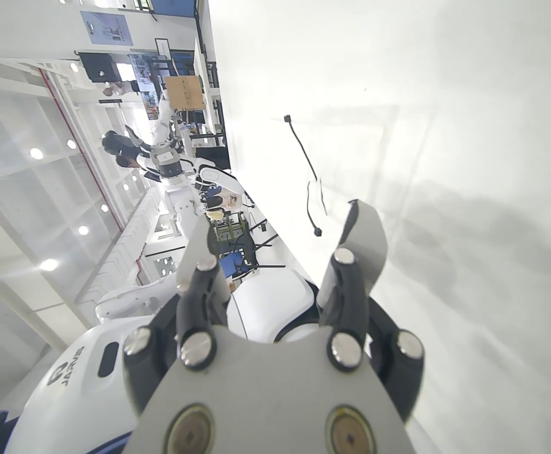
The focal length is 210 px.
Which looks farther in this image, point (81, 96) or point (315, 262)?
point (81, 96)

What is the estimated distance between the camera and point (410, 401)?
0.06 meters

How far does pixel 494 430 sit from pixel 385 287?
3.22 inches

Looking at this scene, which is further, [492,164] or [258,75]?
[258,75]

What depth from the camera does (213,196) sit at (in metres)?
3.35

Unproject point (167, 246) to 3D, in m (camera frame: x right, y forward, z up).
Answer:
(-2.965, 5.113, -0.777)

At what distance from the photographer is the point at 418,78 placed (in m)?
0.10

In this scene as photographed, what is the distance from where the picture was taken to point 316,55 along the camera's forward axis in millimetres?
169

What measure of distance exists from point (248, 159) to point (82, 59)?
15.612 ft

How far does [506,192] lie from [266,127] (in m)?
0.30

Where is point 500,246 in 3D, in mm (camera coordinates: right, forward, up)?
(95, 83, -13)

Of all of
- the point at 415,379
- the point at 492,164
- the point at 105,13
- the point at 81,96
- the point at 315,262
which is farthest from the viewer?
the point at 81,96

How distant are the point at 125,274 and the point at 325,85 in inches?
219.76

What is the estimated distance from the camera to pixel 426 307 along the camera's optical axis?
0.12 metres

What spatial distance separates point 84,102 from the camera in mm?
4229

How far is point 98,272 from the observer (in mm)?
3824

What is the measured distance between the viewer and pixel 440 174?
99mm

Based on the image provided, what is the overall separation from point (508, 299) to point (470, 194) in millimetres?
48

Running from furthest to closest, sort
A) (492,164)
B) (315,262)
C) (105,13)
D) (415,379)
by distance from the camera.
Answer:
(105,13)
(315,262)
(492,164)
(415,379)

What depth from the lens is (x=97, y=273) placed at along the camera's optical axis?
12.467ft

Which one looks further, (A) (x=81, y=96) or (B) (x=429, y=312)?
(A) (x=81, y=96)

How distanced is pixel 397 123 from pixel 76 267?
5.32 m

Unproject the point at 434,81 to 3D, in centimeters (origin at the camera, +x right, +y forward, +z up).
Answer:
(7.5, 9.3, 6.6)
